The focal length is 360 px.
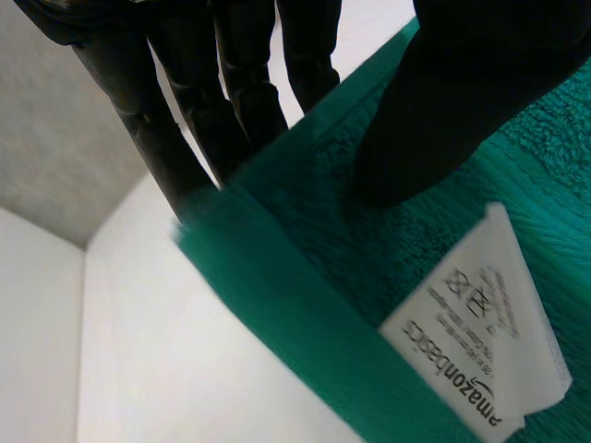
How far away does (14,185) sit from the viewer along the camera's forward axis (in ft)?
2.00

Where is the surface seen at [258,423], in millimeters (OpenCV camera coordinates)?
(-24, 123, 222)

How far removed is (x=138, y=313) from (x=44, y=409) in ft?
0.39

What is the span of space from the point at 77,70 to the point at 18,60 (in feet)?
0.25

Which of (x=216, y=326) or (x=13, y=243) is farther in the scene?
(x=13, y=243)

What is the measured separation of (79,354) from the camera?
440 millimetres

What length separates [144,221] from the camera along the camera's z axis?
546mm

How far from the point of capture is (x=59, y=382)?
0.39 meters

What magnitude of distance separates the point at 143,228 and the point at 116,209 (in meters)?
0.20

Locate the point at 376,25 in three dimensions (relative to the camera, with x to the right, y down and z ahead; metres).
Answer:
(0.095, -0.237, 0.428)

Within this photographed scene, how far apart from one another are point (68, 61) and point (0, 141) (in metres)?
0.17

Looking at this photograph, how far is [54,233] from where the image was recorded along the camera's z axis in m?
0.66

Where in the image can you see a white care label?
(480, 341)

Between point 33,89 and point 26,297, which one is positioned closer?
point 26,297

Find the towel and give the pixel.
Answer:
(305, 278)

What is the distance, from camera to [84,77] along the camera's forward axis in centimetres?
59.5

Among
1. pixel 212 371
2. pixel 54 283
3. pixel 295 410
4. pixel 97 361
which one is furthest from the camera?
pixel 54 283

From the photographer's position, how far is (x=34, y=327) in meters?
0.43

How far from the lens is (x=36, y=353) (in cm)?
39.9
